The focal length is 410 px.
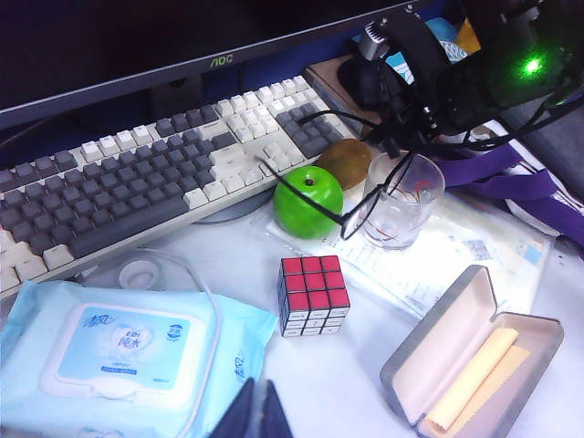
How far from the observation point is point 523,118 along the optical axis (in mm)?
544

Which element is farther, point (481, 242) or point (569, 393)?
point (481, 242)

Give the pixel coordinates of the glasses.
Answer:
(368, 198)

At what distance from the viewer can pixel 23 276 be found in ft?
1.236

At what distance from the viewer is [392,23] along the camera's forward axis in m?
0.388

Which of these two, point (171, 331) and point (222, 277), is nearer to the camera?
point (171, 331)

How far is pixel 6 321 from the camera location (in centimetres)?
35.1

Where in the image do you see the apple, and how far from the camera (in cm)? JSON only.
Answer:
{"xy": [306, 220], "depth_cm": 44.2}

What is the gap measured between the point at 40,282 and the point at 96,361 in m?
0.105

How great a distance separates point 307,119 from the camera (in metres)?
0.548

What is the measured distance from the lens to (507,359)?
0.391m

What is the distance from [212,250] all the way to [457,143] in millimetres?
318

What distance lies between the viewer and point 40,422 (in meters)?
0.306

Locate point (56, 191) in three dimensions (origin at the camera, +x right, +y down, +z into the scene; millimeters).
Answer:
(-247, -29, 422)

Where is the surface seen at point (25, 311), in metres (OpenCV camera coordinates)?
(-0.235, 0.078, 0.356)

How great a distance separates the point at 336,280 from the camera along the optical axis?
15.38 inches

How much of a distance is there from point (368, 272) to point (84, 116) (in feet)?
1.246

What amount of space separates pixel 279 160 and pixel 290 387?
26.0cm

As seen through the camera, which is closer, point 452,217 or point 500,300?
point 500,300
